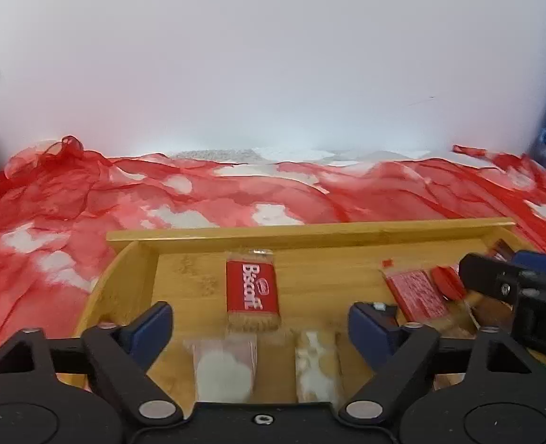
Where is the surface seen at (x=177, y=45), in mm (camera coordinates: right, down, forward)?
(-115, -215, 379)

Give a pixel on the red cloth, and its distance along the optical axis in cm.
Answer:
(29,255), 28.0 cm

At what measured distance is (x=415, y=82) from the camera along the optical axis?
443 mm

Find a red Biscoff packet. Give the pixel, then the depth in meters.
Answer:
[252,295], 0.235 meters

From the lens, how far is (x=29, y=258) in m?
0.276

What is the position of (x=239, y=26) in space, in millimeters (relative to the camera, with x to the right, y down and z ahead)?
(-39, -234, 375)

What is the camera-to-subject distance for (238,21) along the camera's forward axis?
370mm

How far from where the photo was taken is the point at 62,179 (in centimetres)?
39.2

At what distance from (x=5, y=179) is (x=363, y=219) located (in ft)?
1.521

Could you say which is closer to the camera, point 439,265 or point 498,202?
point 439,265

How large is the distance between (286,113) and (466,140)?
1.014 ft

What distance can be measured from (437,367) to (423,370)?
15mm

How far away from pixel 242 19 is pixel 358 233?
11.26 inches

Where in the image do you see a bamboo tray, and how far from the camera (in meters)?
(303, 229), 0.282 meters

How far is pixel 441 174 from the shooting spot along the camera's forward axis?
0.416m

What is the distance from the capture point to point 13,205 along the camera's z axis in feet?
1.153

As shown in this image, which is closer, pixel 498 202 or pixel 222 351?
pixel 222 351

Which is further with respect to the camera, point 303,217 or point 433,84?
point 433,84

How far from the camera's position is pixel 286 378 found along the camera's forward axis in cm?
19.6

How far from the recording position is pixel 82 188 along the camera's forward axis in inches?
14.61
